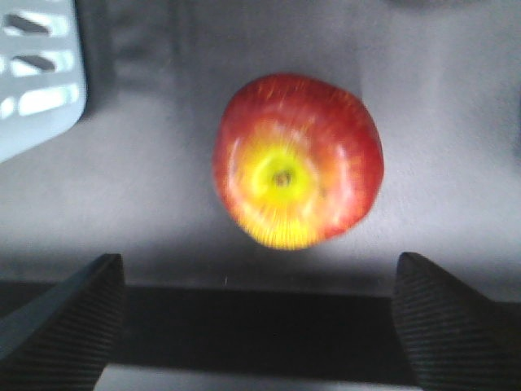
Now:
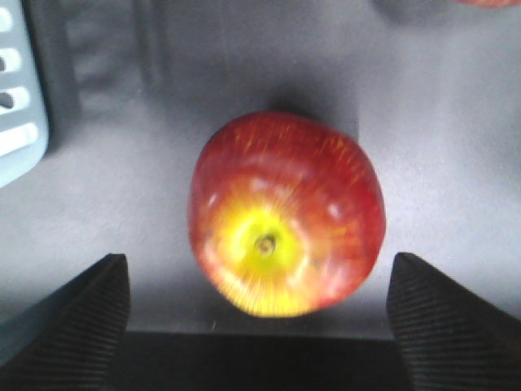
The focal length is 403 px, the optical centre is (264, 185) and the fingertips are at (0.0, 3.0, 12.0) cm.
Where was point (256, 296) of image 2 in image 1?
[271, 226]
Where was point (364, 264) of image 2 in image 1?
[365, 197]
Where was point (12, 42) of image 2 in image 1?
[60, 11]
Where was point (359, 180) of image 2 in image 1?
[362, 125]
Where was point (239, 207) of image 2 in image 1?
[261, 145]
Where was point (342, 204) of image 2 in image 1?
[347, 143]
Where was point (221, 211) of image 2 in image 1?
[245, 148]
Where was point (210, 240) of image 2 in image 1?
[234, 175]
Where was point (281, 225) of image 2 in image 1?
[295, 162]
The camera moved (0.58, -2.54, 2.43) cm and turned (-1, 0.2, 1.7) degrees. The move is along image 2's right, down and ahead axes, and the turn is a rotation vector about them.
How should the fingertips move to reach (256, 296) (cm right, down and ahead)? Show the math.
In image 1: (271, 226)
Lens distortion: small
With the camera's turn undone = (271, 226) rotated by (1, -0.2, -1.7) degrees = (271, 219)
Shift in y = 219 - 296 = -77 px
Pixels from centre = 219 - 185 = 34 px
Depth = (focal length * move down - pixels from centre * move ahead) / shift = (403 * (-2.54) - 34 * 2.43) / (-77) = (-1023.62 - 82.62) / (-77) = -1106.24 / (-77) = 14.4 cm
Right of the camera = (x - centre x) * depth / focal length = (256 - 264) * 14.4 / 403 = -0.3 cm
Down from the camera = (y - centre y) * depth / focal length = (296 - 185) * 14.4 / 403 = 4.0 cm
Offset = (right, down, depth) - fingertips = (-0.3, 4.0, 14.4) - (0.0, 3.0, 12.0) = (-0.3, 1.0, 2.4) cm
If I closed now, would that point be between the fingertips? no
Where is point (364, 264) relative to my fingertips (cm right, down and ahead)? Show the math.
In image 1: (365, 197)
Lens distortion: small
With the camera's turn undone = (365, 197) rotated by (1, -0.2, -1.7) degrees = (364, 187)
Shift in y = 187 - 264 = -77 px
Pixels from centre = 187 - 185 = 2 px
Depth = (focal length * move down - pixels from centre * move ahead) / shift = (403 * (-2.54) - 2 * 2.43) / (-77) = (-1023.62 - 4.86) / (-77) = -1028.48 / (-77) = 13.4 cm
Right of the camera = (x - centre x) * depth / focal length = (364 - 264) * 13.4 / 403 = 3.3 cm
Down from the camera = (y - centre y) * depth / focal length = (264 - 185) * 13.4 / 403 = 2.6 cm
Offset = (right, down, depth) - fingertips = (3.3, 2.6, 13.4) - (0.0, 3.0, 12.0) = (3.3, -0.4, 1.4) cm
If I closed now, would that point be between the fingertips? maybe
